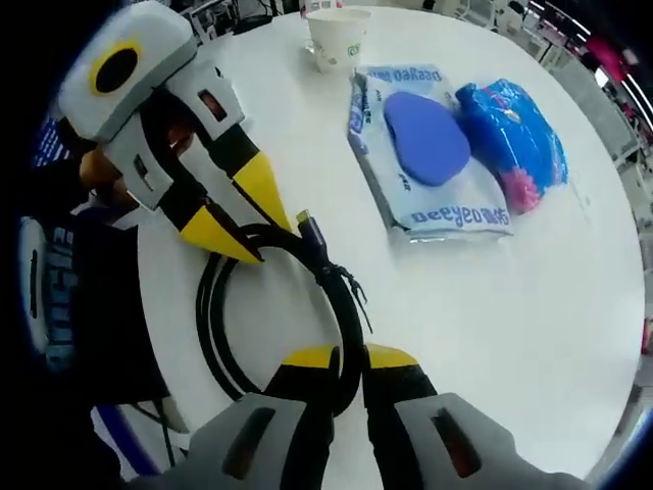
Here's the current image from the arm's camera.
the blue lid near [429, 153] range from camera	158 mm
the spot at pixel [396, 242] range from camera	155 mm
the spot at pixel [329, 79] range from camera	198 mm
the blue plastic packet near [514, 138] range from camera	127 mm
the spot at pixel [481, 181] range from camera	153 mm
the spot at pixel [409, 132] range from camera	163 mm
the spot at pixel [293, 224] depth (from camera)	157 mm
